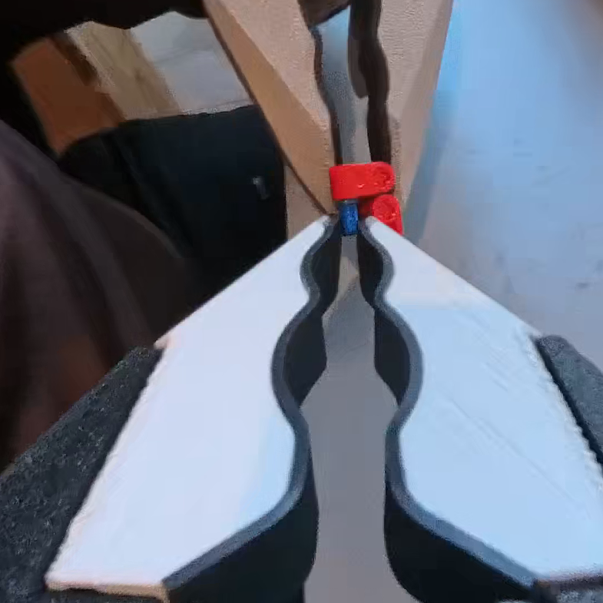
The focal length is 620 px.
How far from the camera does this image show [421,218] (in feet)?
0.747

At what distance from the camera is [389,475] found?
7.5 centimetres

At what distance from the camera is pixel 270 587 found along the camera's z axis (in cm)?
7.3

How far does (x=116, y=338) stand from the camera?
25.0 cm

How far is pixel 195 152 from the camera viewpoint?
0.416m

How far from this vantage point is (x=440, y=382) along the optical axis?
0.087 metres

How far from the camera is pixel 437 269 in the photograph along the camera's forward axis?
113 millimetres
